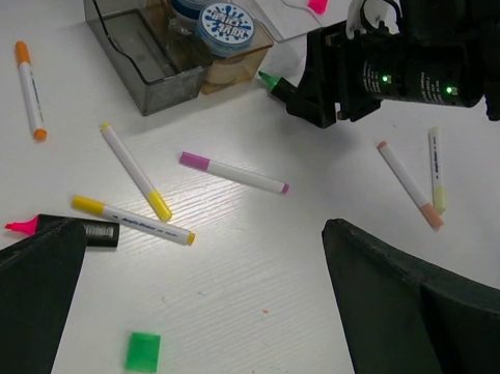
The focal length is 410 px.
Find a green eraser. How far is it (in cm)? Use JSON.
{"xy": [142, 352], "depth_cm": 34.5}
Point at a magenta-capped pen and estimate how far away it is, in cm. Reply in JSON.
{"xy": [232, 173], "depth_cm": 44.2}
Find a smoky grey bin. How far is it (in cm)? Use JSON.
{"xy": [107, 31], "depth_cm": 44.4}
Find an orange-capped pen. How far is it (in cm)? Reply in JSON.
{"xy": [29, 91], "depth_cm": 42.1}
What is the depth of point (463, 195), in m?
0.515
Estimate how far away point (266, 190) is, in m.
0.448
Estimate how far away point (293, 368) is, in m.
0.376
